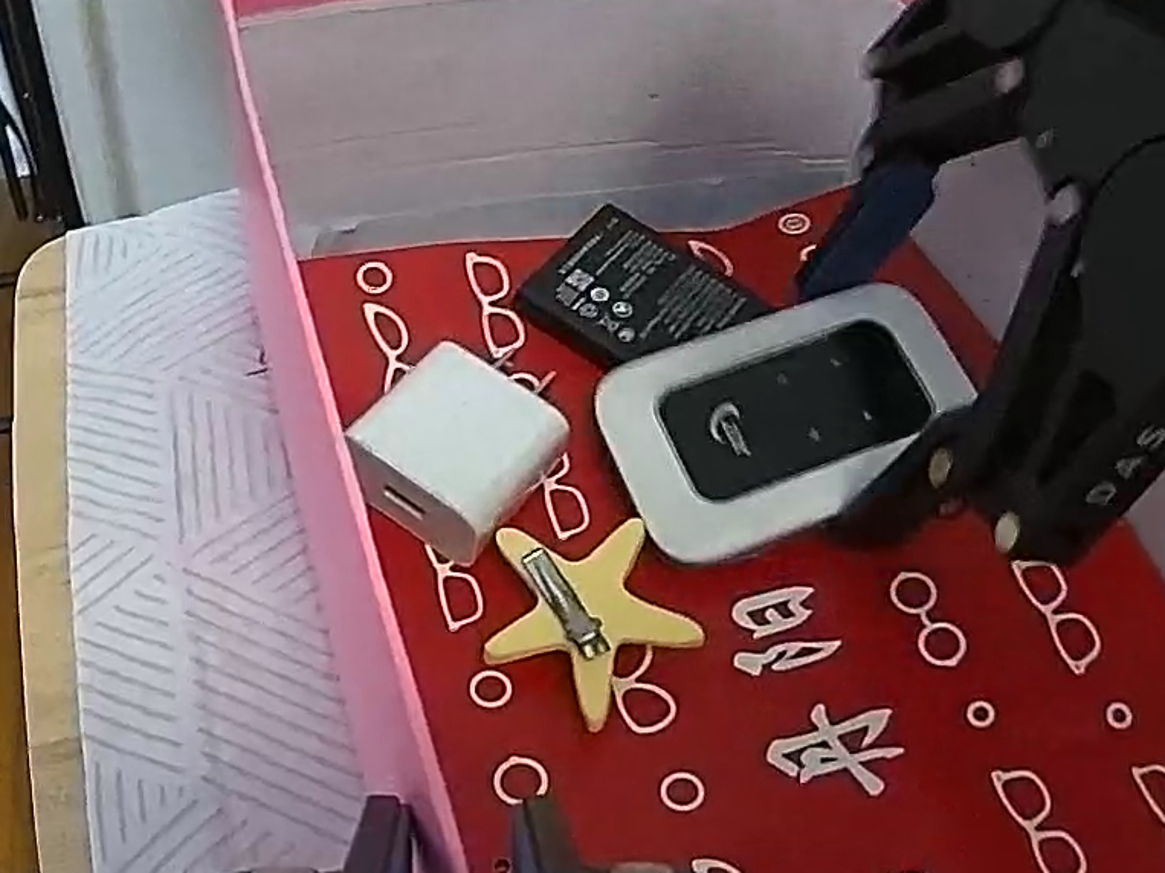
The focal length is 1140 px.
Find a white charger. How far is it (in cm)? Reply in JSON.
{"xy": [454, 443], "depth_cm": 27.3}
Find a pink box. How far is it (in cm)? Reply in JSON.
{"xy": [446, 92], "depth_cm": 29.4}
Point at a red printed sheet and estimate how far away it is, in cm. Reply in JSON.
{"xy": [947, 719], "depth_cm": 24.6}
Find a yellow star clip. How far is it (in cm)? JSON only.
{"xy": [590, 615], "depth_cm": 25.9}
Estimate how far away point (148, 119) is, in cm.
107.2
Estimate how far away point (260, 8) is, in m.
0.259
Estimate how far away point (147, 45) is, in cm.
99.9
